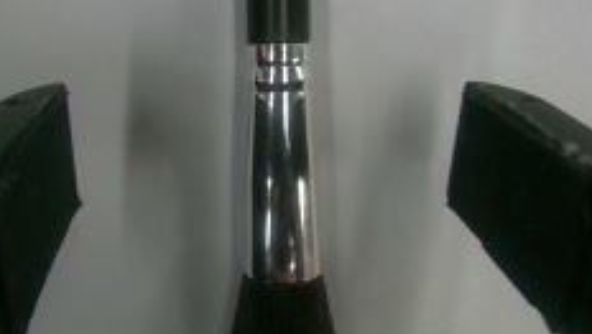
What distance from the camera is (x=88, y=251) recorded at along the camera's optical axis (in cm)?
11.5

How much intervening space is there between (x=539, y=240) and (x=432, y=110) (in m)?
0.043

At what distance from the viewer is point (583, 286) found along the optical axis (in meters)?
0.075

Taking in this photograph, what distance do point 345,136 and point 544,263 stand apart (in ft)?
0.154

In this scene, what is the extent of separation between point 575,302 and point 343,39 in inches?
2.41

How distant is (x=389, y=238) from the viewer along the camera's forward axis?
0.402ft

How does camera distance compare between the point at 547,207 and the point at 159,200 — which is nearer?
the point at 547,207

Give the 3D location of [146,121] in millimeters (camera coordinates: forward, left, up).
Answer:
(110, 31, 9)

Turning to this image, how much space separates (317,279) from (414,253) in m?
0.028

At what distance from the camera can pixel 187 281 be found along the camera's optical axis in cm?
11.9

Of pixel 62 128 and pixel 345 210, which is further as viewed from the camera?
pixel 345 210

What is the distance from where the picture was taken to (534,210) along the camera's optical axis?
0.268 ft

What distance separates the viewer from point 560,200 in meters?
0.077

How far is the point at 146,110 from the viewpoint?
0.110 metres

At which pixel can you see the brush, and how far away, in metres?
[276,146], 0.104 metres

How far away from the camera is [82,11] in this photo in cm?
10.4

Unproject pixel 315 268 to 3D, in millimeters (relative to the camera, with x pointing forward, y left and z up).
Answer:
(105, -3, -19)
